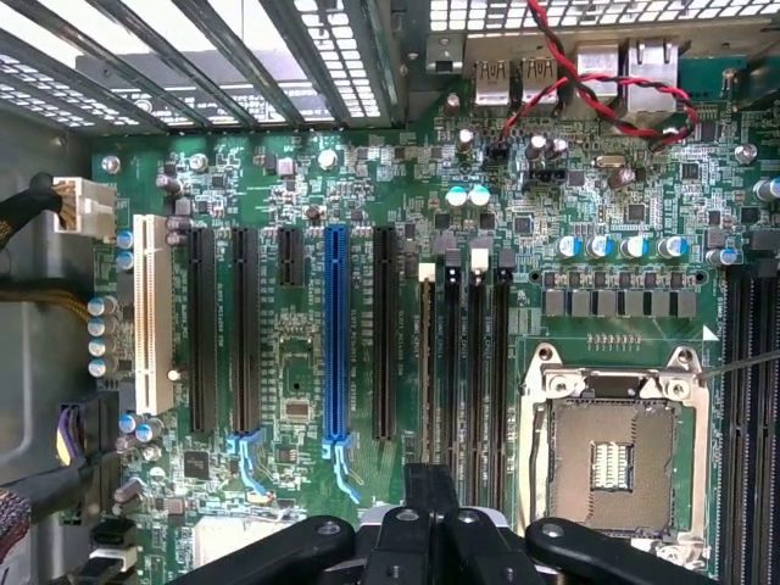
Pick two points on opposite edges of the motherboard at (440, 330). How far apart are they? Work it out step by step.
True size ≈ 27.2 cm
Endpoints: (96, 336), (727, 325)
Size in pixels = sqrt((727 - 96)^2 + (336 - 325)^2) = 631 px
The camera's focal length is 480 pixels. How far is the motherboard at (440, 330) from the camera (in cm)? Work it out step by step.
Distance from the camera = focal length * true size / size in pixels = 480 * 27.2 / 631 = 20.7 cm
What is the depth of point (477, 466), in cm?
20.5
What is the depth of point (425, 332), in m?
0.183
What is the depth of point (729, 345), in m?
0.194
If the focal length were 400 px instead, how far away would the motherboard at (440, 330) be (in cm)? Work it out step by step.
Distance from the camera = focal length * true size / size in pixels = 400 * 27.2 / 631 = 17.2 cm
